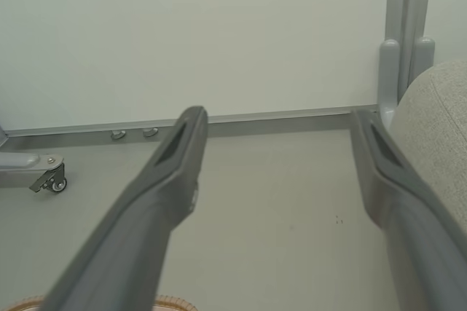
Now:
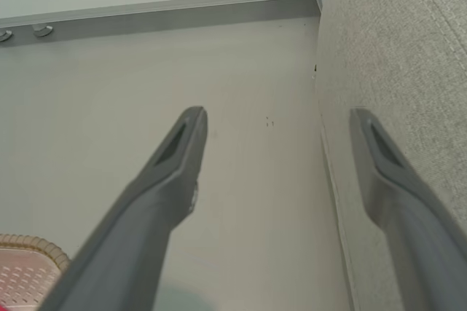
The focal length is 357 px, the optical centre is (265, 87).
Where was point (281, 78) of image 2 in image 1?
[348, 182]
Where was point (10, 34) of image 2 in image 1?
[124, 134]
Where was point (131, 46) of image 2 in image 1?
[220, 148]
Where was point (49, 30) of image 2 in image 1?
[155, 131]
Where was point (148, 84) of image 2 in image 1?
[236, 181]
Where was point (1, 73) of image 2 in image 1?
[115, 165]
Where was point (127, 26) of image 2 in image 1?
[216, 131]
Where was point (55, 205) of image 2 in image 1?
[162, 282]
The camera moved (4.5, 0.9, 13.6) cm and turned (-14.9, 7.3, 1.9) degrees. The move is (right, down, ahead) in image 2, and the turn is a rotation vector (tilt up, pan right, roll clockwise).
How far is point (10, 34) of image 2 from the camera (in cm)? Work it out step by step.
Match in image 1: (124, 134)
Lens distortion: too large to triangulate
Estimated depth ≈ 70.8 cm
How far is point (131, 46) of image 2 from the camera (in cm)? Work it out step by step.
Match in image 1: (220, 148)
Lens distortion: small
With the camera's turn undone = (220, 148) rotated by (14.9, -7.3, -1.9) degrees = (174, 57)
Disparity in x = 174 − 131 = 43 px
Pixels from centre = 174 − 265 = -91 px
Depth = (focal length × move right − pixels from centre × move ahead) / disparity = (357 × 4.5 − (-91) × 13.6) / 43 = (1606.5 − (-1237.6)) / 43 = 2844.1 / 43 = 66.1 cm
